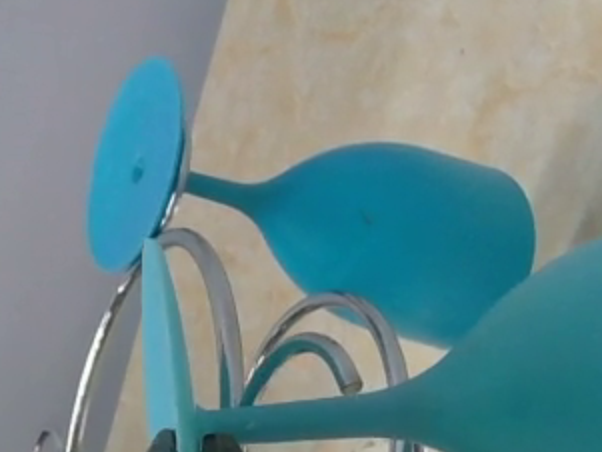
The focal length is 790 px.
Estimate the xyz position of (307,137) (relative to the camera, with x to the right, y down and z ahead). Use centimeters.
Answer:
(0.3, -6.6, 61.4)

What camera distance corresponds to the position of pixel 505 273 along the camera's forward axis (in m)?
0.317

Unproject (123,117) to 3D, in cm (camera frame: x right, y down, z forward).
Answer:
(-6.5, -4.0, 28.8)

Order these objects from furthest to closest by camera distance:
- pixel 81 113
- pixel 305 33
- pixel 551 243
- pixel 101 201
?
pixel 81 113 → pixel 305 33 → pixel 551 243 → pixel 101 201

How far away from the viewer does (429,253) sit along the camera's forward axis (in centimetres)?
30.3

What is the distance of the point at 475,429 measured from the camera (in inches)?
5.89

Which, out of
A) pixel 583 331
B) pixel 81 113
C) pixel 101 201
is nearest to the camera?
pixel 583 331

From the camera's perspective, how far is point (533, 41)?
456mm

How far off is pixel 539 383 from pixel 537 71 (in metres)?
0.332

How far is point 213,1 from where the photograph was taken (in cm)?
81.7

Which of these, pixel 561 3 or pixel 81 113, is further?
pixel 81 113

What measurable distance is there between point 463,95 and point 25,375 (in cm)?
55.4

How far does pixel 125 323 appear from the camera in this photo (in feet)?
2.741

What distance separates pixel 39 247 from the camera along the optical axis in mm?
781

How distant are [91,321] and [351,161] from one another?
587 millimetres

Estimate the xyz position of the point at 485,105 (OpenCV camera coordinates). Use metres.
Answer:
(0.104, -0.068, 0.474)

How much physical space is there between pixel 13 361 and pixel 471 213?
62.4 cm

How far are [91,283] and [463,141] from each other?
0.477 metres

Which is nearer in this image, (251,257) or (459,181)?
(459,181)

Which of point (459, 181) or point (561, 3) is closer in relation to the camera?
point (459, 181)

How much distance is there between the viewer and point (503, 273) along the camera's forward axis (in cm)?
31.7

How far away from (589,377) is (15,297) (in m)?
0.726

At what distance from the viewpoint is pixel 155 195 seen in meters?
0.252
